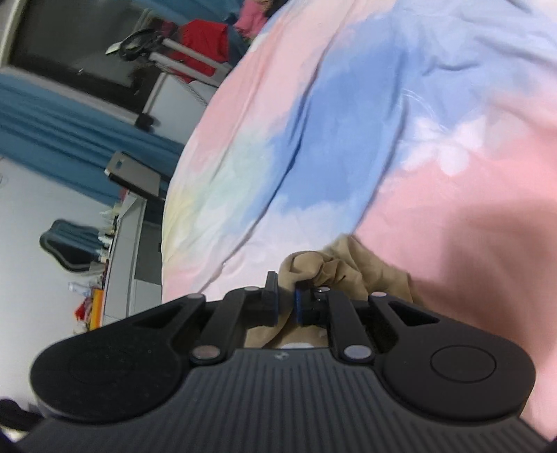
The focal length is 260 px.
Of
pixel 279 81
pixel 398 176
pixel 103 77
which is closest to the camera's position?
pixel 398 176

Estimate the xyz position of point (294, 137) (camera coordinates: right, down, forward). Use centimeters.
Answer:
(1.4, -9.6, 30.0)

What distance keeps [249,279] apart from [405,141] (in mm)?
210

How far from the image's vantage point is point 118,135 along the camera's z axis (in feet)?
4.66

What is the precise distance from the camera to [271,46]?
1.348ft

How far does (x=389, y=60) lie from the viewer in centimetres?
20.9

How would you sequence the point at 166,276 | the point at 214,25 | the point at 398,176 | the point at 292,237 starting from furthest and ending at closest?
the point at 214,25, the point at 166,276, the point at 292,237, the point at 398,176

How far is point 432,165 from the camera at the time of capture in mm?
157

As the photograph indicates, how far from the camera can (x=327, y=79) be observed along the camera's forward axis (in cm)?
27.9

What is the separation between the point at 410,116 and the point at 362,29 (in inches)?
6.64

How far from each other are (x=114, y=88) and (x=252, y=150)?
69.56 inches

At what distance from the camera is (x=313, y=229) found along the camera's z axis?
23.1 cm

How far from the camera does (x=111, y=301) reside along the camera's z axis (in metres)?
0.99

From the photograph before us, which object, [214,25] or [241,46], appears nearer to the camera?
[214,25]

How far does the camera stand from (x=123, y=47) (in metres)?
0.74

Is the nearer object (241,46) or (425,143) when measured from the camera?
(425,143)

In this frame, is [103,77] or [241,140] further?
[103,77]

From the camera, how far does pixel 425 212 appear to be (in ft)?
0.51

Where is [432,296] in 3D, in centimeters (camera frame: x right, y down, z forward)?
(9.1, 4.8, 13.5)

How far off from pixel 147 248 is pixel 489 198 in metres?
2.01

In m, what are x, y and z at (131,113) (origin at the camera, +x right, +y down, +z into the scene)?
(-1.081, -0.743, 1.522)

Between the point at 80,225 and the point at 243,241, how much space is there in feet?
5.92

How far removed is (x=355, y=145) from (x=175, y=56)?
3.974 ft
